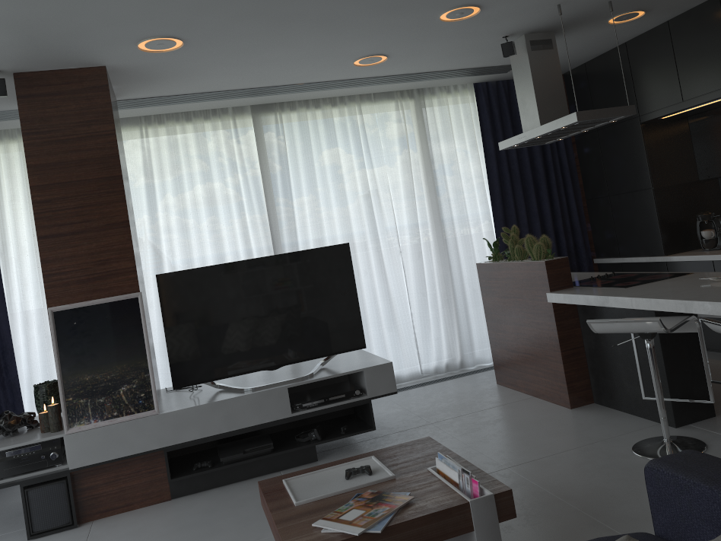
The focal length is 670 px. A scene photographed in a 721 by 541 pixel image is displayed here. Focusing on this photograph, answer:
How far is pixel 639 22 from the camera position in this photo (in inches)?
190

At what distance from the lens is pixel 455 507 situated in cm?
237

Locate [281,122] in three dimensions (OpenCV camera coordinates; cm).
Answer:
(-67, -126, 562)

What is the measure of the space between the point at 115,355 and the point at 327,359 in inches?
52.6

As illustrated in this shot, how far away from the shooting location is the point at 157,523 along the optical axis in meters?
3.69

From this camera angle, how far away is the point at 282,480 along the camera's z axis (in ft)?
9.65

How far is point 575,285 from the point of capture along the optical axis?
14.6 feet

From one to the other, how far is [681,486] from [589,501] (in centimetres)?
119

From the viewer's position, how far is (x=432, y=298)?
19.8 ft

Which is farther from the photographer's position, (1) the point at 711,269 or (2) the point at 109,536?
(1) the point at 711,269

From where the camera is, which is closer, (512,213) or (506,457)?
(506,457)

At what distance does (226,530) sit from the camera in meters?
3.42

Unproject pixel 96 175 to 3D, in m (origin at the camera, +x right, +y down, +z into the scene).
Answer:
(-1.53, -0.55, 3.88)

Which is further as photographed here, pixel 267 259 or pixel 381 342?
pixel 381 342

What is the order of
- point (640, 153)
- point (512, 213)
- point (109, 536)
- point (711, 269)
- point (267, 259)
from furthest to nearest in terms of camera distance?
1. point (512, 213)
2. point (640, 153)
3. point (711, 269)
4. point (267, 259)
5. point (109, 536)

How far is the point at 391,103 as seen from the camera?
5.94 m

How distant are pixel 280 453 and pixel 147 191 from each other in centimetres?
245

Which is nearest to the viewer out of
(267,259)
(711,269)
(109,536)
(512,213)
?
(109,536)

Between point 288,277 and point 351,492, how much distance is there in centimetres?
191

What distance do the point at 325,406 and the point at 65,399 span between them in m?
1.47

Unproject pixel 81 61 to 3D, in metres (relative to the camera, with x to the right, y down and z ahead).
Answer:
(-1.58, -1.19, 3.75)

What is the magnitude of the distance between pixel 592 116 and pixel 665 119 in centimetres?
171

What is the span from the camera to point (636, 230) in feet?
18.7
